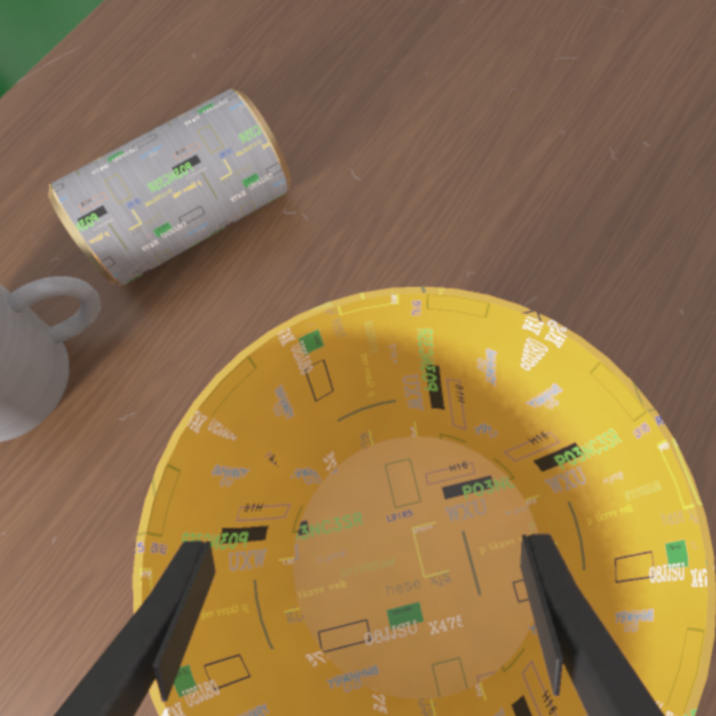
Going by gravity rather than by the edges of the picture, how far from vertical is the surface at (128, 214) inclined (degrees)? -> 50
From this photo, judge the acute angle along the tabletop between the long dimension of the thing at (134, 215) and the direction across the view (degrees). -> 33
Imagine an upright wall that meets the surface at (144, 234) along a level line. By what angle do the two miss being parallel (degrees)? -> 26
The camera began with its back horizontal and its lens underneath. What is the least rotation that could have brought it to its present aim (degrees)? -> 21
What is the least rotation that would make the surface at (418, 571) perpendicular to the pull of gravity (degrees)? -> 0
